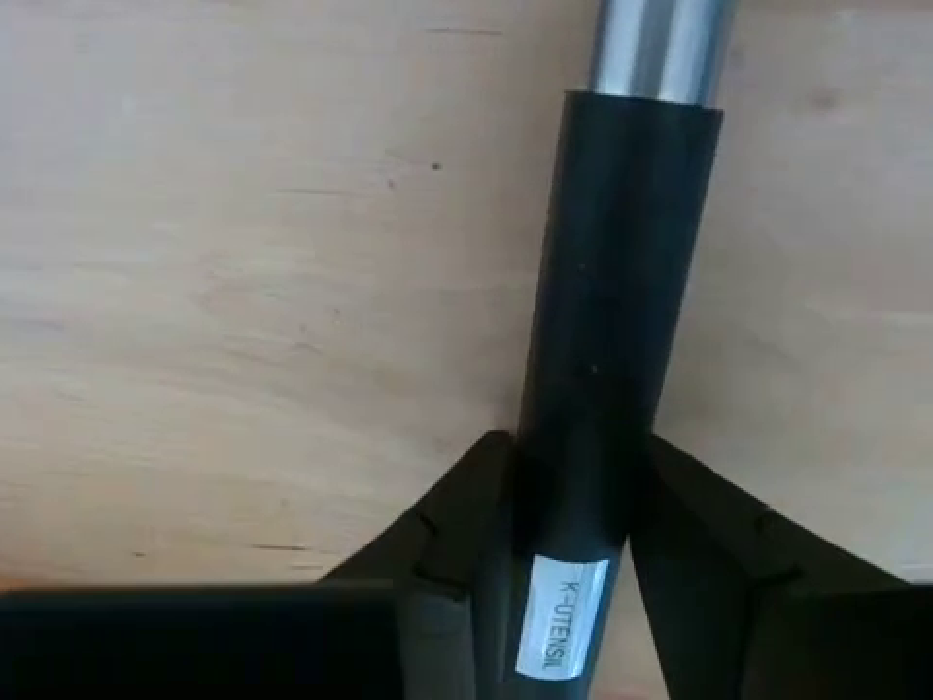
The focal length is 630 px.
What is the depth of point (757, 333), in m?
0.096
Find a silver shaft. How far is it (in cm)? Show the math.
Position in the image: (661, 45)
Edge pixels: (596, 39), (720, 53)
Size in pixels = √((720 − 596)² + (53 − 39)²) = 125 px
Real size ≈ 1.4 cm
Distance from the camera = focal length × real size ÷ size in pixels = 630 × 1.4 ÷ 125 = 7.1 cm
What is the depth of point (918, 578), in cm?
10.9
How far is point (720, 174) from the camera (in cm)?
8.9
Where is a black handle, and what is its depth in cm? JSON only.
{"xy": [597, 485], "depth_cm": 8.7}
